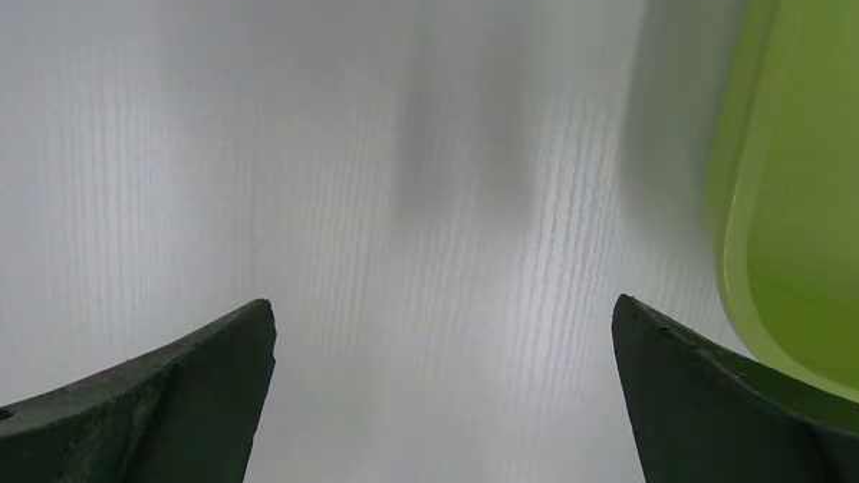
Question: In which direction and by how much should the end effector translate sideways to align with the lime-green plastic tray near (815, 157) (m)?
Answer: My estimate is 0.164 meters right.

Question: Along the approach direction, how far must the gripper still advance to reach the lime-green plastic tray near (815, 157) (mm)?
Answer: The lime-green plastic tray near (815, 157): 107 millimeters.

